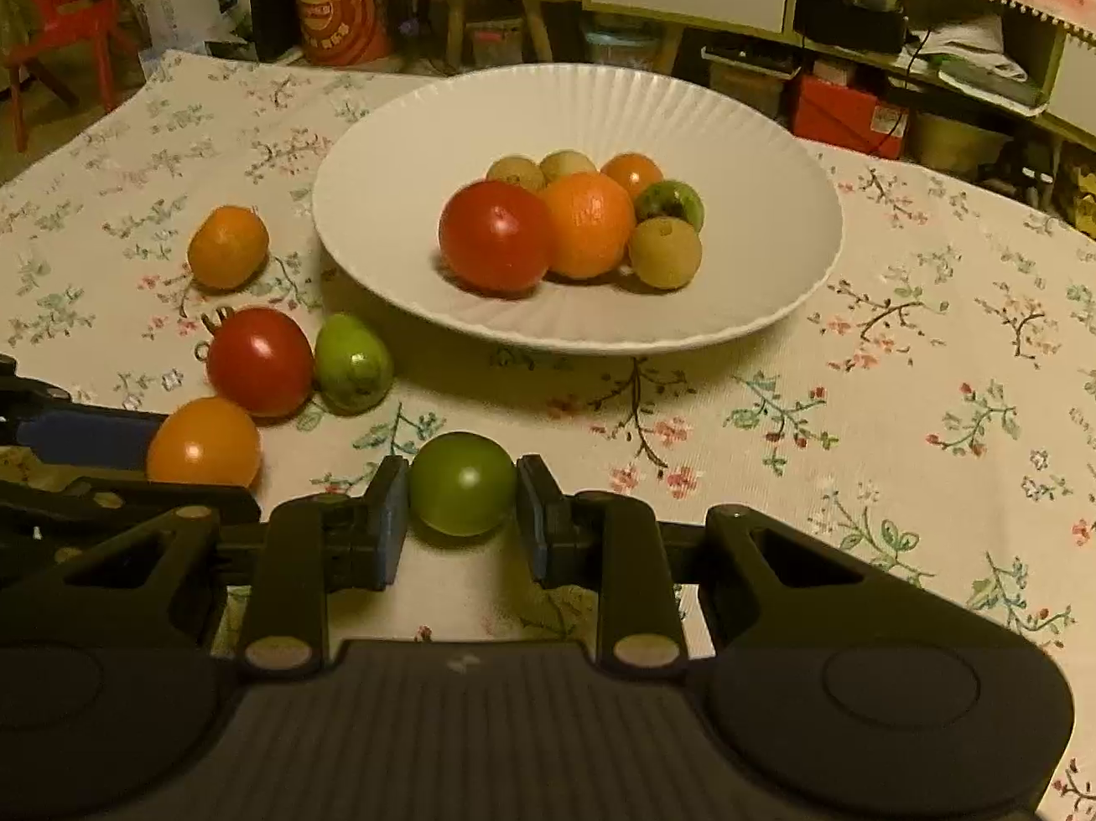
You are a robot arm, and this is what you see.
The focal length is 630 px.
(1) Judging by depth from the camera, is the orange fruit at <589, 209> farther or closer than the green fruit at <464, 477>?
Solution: farther
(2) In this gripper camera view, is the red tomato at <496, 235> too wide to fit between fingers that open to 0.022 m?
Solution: Yep
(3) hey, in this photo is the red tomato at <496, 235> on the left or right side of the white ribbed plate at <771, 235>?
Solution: left
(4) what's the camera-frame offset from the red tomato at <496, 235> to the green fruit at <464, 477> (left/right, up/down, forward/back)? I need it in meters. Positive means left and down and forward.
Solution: (0.010, 0.063, -0.054)
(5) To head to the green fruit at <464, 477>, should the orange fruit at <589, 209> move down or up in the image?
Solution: down
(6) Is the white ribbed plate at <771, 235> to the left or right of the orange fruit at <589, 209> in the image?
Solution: right
